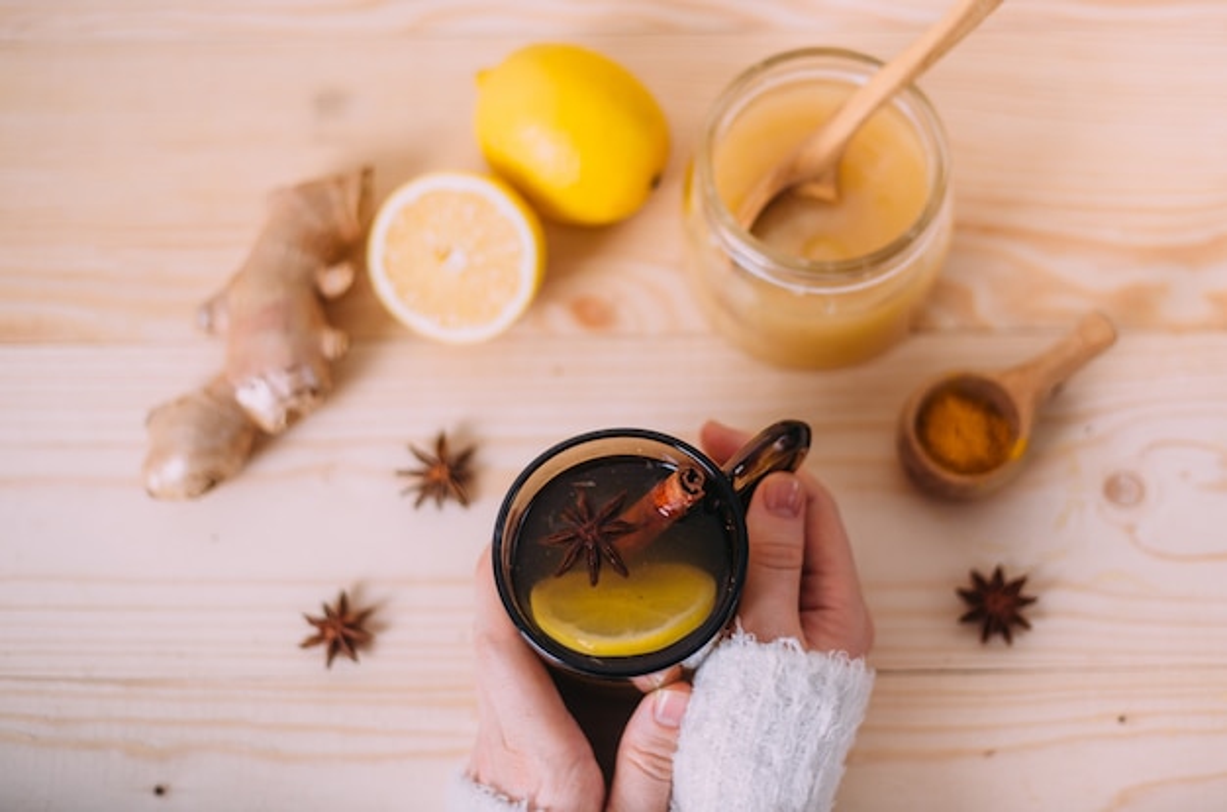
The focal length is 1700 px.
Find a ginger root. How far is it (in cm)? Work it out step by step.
Position in the image: (265, 338)
Edge pixels: (179, 495), (363, 169)
Size in the image = √((363 − 179)² + (495 − 169)²) = 374 px
True size ≈ 14.3 cm
Distance from the camera = focal length × true size / size in the image = 1700 × 14.3 / 374 = 65.0 cm
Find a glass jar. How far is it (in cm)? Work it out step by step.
Position in the image: (810, 242)
Edge pixels: (810, 367), (826, 50)
Size in the image = √((826 − 810)² + (367 − 50)²) = 317 px
True size ≈ 11.7 cm
Distance from the camera = focal length × true size / size in the image = 1700 × 11.7 / 317 = 62.7 cm
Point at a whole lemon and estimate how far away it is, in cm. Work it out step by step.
Position in the image: (571, 132)
Edge pixels: (481, 71), (651, 191)
Size in the image = √((651 − 481)² + (191 − 71)²) = 208 px
True size ≈ 7.8 cm
Distance from the camera = focal length × true size / size in the image = 1700 × 7.8 / 208 = 63.8 cm
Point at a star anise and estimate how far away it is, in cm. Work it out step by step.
Position in the image: (590, 536)
Edge pixels: (561, 573), (616, 497)
Size in the image = √((616 − 561)² + (573 − 497)²) = 94 px
True size ≈ 2.9 cm
Distance from the camera = focal length × true size / size in the image = 1700 × 2.9 / 94 = 52.4 cm
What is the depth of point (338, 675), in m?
0.649
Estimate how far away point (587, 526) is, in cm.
52.8
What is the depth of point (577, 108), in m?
0.629
